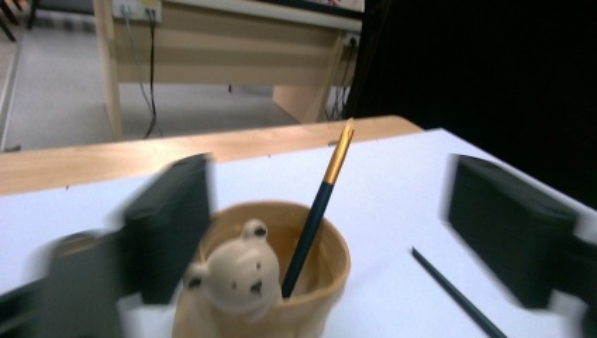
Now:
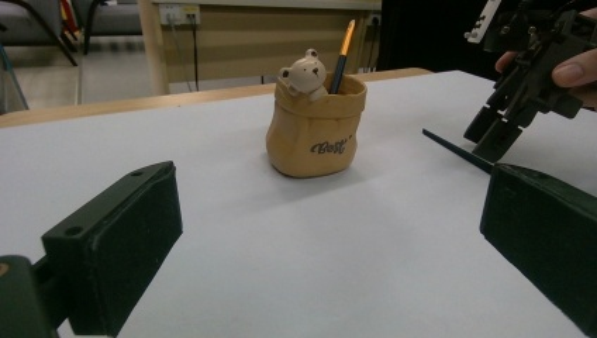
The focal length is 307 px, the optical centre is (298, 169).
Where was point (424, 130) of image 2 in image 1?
[414, 250]
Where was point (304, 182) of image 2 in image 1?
out of view
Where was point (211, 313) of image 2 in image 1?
out of view
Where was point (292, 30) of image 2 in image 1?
[265, 40]
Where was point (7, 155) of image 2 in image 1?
out of view
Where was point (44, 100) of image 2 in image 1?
out of view
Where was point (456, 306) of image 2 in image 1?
out of view
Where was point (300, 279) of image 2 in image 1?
out of view
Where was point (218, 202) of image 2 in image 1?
out of view
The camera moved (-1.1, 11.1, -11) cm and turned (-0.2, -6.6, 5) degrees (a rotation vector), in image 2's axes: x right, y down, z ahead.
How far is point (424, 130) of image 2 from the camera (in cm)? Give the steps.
Match in image 1: (414, 250)
Lens distortion: small
With the camera's turn undone = (414, 250) rotated by (0.2, 6.6, -5) degrees = (463, 241)
Shift in y = 241 - 130 = 111 px
Pixels from centre = 241 - 169 = 72 px
Depth = (focal length × move down - pixels from centre × move ahead) / shift = (307 × 11.1 - 72 × (-11)) / 111 = (3407.7 - (-792)) / 111 = 4199.7 / 111 = 37.8 cm
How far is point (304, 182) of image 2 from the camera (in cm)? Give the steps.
Match in image 1: out of view, so can't triangulate
Estimated depth ≈ 26.9 cm
